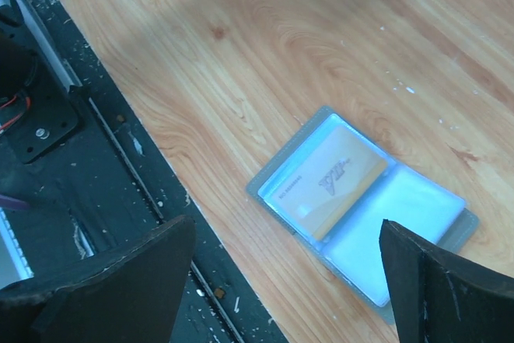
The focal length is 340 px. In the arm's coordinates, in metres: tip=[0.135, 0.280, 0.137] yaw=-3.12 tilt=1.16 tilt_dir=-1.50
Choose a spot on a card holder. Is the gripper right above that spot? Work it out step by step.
Card holder: pixel (333, 186)
Spot straight below the gripper: (313, 249)
Error right in the picture ≈ 0.018 m
Error up in the picture ≈ 0.050 m
Picture right, in the arm's axes = (cos(yaw), sin(yaw)) = (cos(-3.12), sin(-3.12)) = (-1.000, -0.022)
Picture up, in the arm's axes = (-sin(yaw), cos(yaw)) = (0.022, -1.000)
Move = error right × picture right + error up × picture up = 0.018 × (-1.000, -0.022) + 0.050 × (0.022, -1.000) = (-0.017, -0.050) m
Goal = tip + move = (0.135, 0.280) + (-0.017, -0.050) = (0.118, 0.230) m
Length of the move = √((-0.017)² + (-0.050)²) = 0.053 m
Lined up (within 0.02 m)? 0.053 ≥ 0.02, so no
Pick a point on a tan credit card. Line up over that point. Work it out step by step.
Tan credit card: pixel (342, 167)
Spot straight below the gripper: (313, 249)
Error right in the picture ≈ 0.025 m
Error up in the picture ≈ 0.065 m
Picture right, in the arm's axes = (cos(yaw), sin(yaw)) = (cos(-3.12), sin(-3.12)) = (-1.000, -0.022)
Picture up, in the arm's axes = (-sin(yaw), cos(yaw)) = (0.022, -1.000)
Move = error right × picture right + error up × picture up = 0.025 × (-1.000, -0.022) + 0.065 × (0.022, -1.000) = (-0.024, -0.066) m
Goal = tip + move = (0.135, 0.280) + (-0.024, -0.066) = (0.111, 0.214) m
Length of the move = √((-0.024)² + (-0.066)²) = 0.070 m
Already lined up (within 0.02 m)? 0.070 ≥ 0.02, so no
